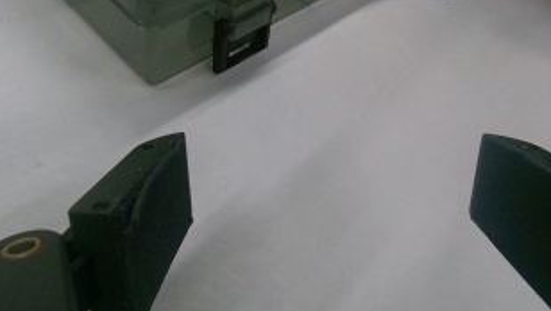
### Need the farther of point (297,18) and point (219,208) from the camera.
That's point (297,18).

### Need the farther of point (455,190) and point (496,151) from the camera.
That's point (455,190).

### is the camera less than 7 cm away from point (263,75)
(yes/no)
no

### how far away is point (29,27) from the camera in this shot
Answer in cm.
15.1 cm.

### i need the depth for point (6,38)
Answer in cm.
14.6 cm or so.

